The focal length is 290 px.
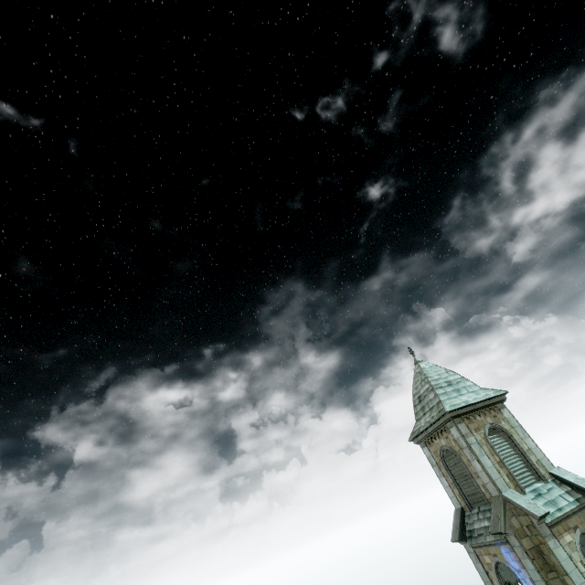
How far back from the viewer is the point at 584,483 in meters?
16.9

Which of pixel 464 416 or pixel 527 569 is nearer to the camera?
pixel 527 569

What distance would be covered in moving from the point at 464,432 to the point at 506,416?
3.99 metres

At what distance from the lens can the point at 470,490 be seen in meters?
19.2

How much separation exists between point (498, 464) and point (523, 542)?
12.2 ft

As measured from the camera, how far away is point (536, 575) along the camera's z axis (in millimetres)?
14922

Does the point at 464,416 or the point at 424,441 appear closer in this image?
the point at 464,416

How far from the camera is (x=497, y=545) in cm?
1672

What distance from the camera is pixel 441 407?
20578 mm

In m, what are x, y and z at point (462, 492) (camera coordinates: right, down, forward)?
(11.48, 13.52, 19.80)

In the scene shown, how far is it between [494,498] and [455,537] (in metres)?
4.25

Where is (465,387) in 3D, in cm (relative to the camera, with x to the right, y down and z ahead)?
(1329, 726, 2244)

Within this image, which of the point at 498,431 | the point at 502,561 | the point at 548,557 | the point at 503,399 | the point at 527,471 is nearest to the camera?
the point at 548,557

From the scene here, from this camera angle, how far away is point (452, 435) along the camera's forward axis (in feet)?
65.5

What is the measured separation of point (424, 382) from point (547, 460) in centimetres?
824

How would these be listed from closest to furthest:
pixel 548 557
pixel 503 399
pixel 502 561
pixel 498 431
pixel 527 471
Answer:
pixel 548 557
pixel 502 561
pixel 527 471
pixel 498 431
pixel 503 399

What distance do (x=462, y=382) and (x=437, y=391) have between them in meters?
2.62

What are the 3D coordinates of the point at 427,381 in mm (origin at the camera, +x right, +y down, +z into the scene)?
(10623, 7022, 23047)

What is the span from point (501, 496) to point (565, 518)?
9.73 ft

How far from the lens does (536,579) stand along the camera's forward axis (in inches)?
589

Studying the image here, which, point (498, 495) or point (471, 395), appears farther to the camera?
point (471, 395)

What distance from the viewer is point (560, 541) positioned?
15148 mm

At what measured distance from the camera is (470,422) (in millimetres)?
19875
